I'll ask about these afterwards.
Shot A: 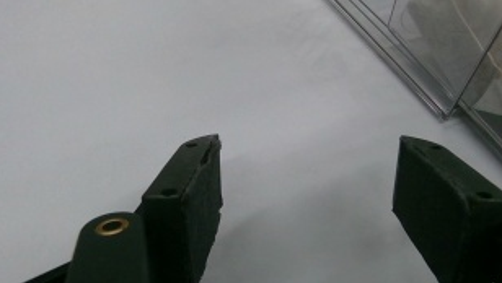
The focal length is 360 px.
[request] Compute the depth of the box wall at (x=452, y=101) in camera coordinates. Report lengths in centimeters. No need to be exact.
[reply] 14 cm
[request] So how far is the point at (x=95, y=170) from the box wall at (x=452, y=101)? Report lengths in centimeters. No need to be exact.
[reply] 14 cm
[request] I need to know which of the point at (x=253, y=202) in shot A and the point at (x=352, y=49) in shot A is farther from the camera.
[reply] The point at (x=352, y=49) in shot A
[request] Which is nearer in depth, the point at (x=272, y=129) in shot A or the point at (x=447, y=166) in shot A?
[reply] The point at (x=447, y=166) in shot A
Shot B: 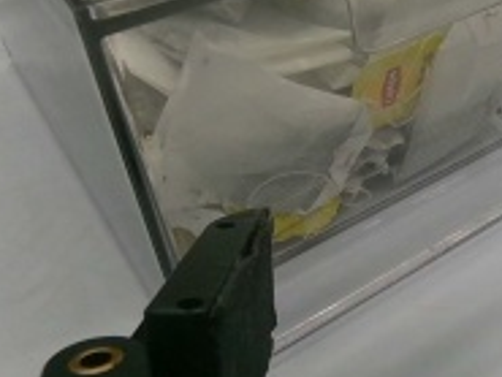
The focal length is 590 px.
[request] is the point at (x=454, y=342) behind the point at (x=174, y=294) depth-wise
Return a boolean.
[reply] True
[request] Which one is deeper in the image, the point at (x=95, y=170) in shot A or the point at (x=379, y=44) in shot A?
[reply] The point at (x=379, y=44) in shot A
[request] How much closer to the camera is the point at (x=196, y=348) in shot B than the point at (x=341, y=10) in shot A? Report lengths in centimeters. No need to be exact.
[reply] 11 cm
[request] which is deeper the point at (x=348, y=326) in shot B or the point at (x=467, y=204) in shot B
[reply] The point at (x=467, y=204) in shot B
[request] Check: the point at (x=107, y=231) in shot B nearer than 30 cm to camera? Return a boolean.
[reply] True
